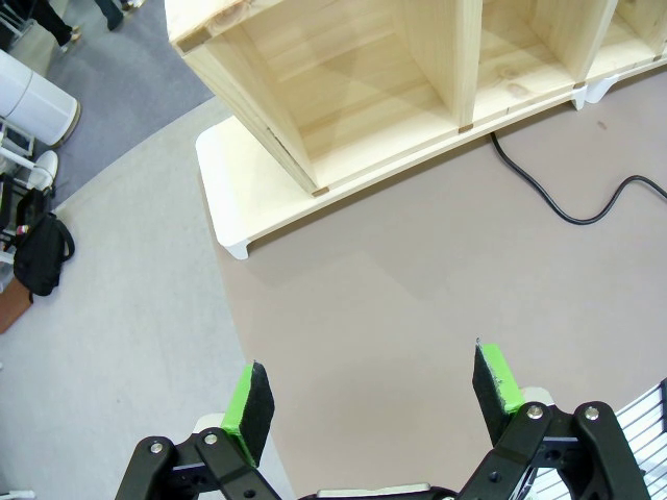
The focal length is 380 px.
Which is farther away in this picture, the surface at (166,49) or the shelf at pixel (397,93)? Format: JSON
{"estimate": "surface at (166,49)"}
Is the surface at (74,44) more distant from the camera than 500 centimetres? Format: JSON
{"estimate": false}
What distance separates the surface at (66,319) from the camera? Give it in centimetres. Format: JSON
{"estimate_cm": 159.5}
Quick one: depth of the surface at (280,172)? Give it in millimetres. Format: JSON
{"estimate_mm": 477}
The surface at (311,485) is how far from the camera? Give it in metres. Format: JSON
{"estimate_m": 0.433}
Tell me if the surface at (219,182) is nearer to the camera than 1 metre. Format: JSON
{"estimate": true}
